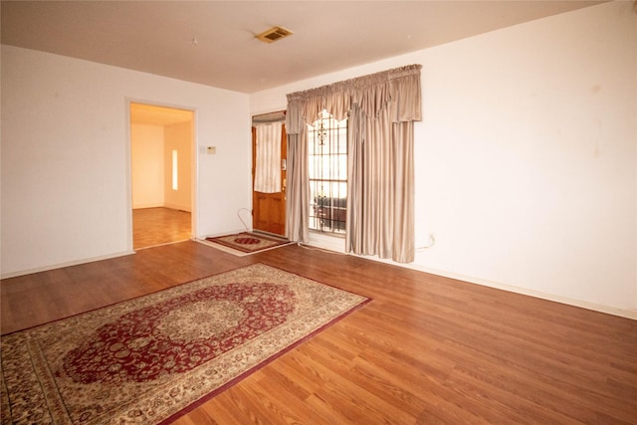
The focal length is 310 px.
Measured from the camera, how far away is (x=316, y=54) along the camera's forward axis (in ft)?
13.1

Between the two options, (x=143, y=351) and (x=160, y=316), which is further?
(x=160, y=316)

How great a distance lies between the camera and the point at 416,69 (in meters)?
3.83

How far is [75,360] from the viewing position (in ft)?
6.93

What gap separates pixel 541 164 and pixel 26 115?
19.4 ft

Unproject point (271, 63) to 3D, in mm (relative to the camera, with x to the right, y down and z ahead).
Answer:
(-658, -2079, 4348)

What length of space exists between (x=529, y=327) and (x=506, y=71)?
8.37ft

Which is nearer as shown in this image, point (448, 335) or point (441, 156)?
point (448, 335)

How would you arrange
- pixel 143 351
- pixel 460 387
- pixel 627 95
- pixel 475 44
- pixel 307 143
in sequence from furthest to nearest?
pixel 307 143
pixel 475 44
pixel 627 95
pixel 143 351
pixel 460 387

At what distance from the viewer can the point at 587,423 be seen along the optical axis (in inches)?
64.1

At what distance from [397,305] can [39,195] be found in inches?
180

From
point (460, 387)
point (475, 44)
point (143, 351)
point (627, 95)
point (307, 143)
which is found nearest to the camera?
point (460, 387)

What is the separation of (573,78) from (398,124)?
176 cm

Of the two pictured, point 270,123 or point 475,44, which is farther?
point 270,123

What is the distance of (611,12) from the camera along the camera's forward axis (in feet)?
9.00

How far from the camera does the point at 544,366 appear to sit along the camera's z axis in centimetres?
210

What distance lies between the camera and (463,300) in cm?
315

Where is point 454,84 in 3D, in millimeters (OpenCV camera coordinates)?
(1591, -1503, 3656)

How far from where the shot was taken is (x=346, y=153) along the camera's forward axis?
15.8 ft

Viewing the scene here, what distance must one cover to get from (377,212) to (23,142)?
4.53 meters

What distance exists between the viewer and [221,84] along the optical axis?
5.49m

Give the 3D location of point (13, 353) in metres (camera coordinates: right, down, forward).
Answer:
(-2.12, 0.98, 2.17)

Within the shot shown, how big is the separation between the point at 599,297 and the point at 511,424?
6.95 feet
